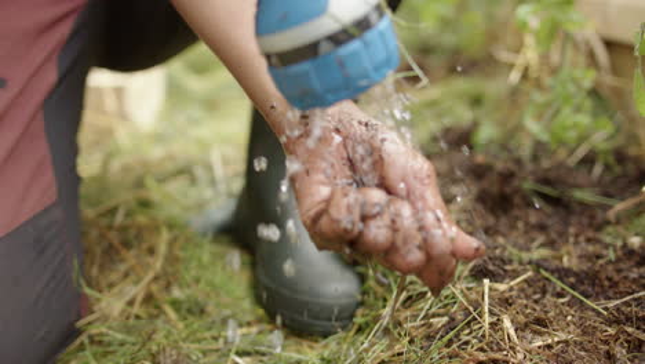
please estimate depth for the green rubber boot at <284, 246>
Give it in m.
1.001 m
